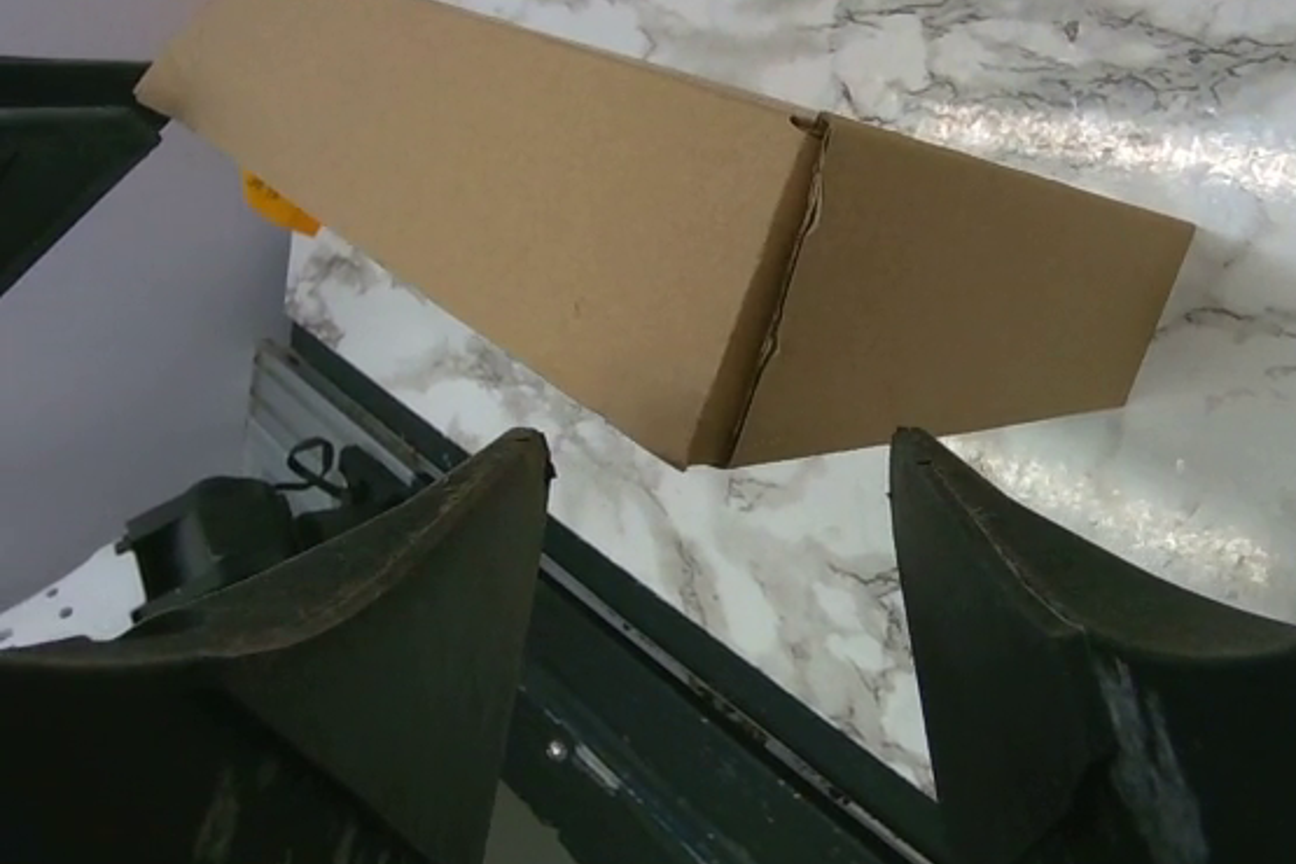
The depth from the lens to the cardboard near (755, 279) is 146 mm.
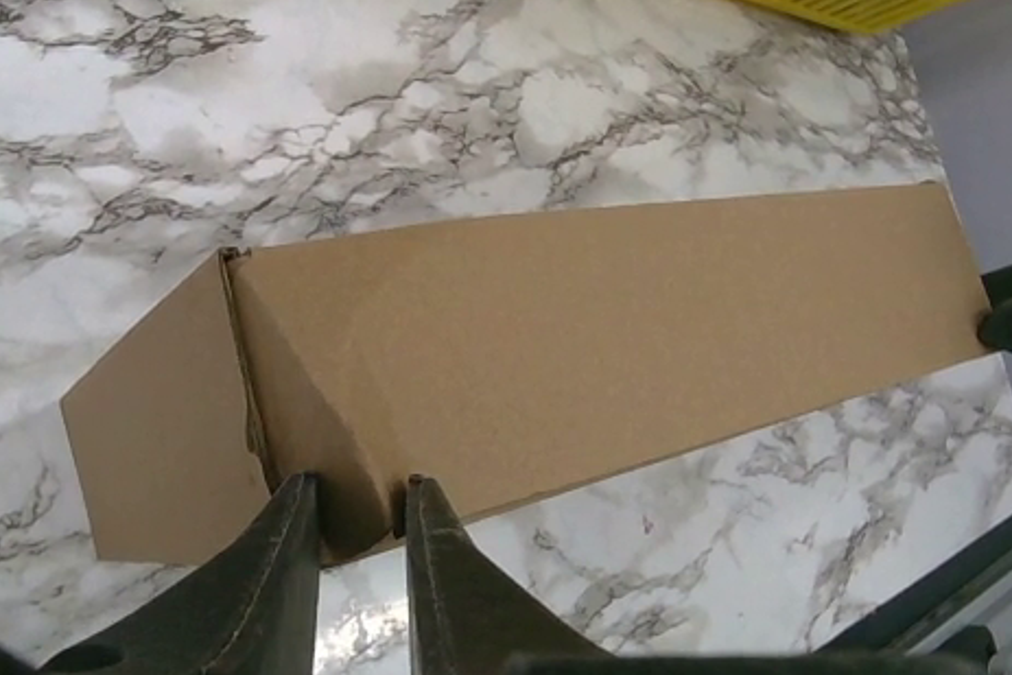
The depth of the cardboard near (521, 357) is 178 mm.
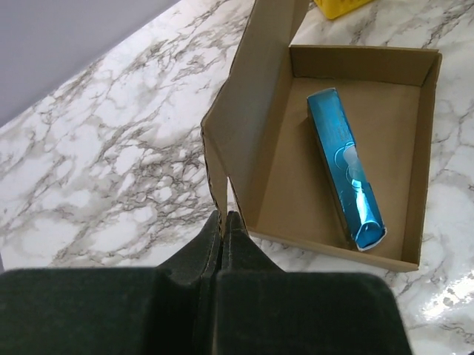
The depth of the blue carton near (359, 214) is 313 mm.
